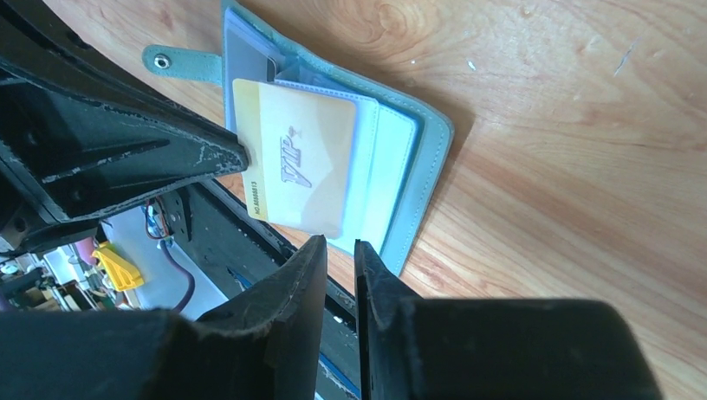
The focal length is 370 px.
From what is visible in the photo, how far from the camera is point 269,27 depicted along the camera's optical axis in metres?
0.188

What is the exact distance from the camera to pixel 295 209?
0.644 ft

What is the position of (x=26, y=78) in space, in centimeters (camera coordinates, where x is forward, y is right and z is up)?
(12.4, -11.0, 4.1)

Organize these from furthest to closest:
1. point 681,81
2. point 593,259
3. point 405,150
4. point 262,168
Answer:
point 262,168 → point 405,150 → point 593,259 → point 681,81

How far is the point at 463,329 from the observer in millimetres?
32

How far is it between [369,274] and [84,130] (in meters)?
0.132

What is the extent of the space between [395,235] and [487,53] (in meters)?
0.093

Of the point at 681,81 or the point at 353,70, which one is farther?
the point at 353,70

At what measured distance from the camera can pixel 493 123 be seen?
13.6 cm

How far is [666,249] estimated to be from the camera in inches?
4.51

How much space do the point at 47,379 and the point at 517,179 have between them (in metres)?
0.140

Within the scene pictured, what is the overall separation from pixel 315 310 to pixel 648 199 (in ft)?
0.359

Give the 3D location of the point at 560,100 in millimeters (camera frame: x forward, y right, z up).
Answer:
(119, 66, 32)

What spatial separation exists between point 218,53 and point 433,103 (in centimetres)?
15.9

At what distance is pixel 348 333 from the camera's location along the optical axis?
0.268 meters

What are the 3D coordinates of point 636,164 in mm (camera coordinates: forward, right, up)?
(111, 86, 11)

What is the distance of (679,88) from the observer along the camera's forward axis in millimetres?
98

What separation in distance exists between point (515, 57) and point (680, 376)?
12.3 centimetres

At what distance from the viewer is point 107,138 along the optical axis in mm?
154

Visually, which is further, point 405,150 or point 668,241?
point 405,150

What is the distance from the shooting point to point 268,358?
0.198 feet

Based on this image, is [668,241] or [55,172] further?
[55,172]

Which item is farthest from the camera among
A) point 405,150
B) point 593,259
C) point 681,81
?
point 405,150
